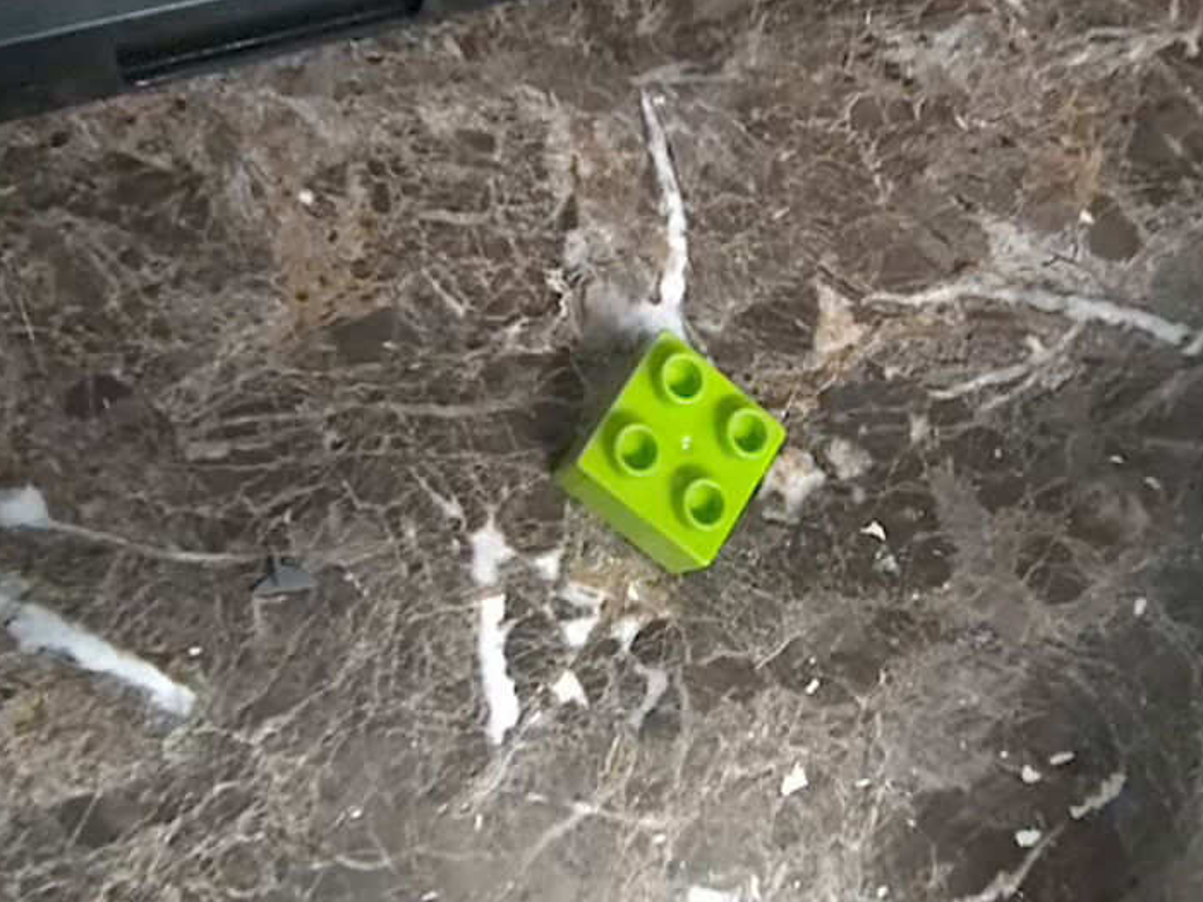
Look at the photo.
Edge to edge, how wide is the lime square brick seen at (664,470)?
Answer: about 3 centimeters
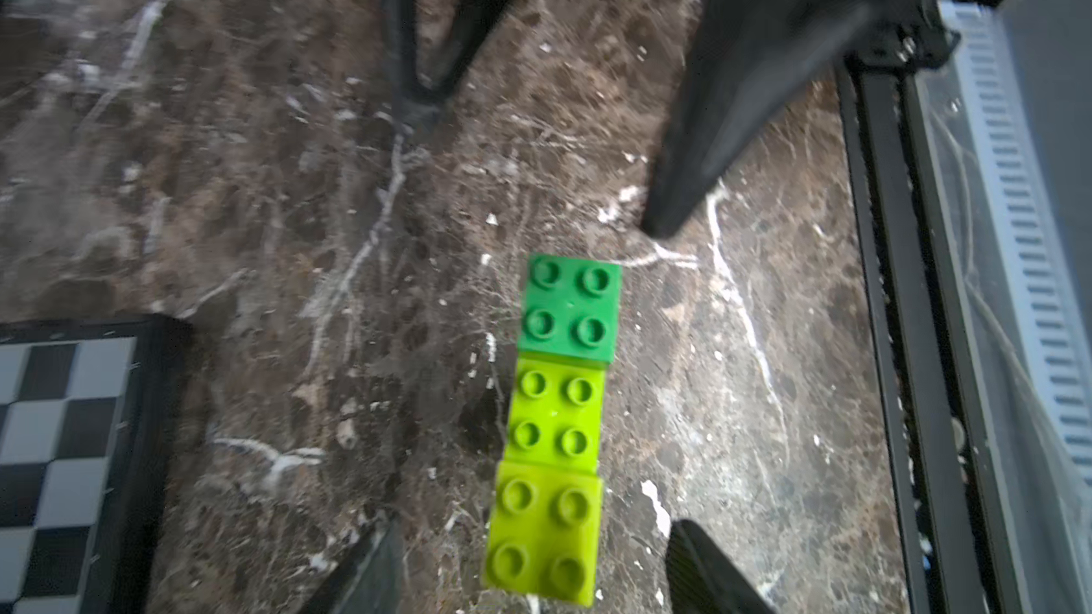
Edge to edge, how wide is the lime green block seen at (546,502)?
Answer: about 3 centimeters
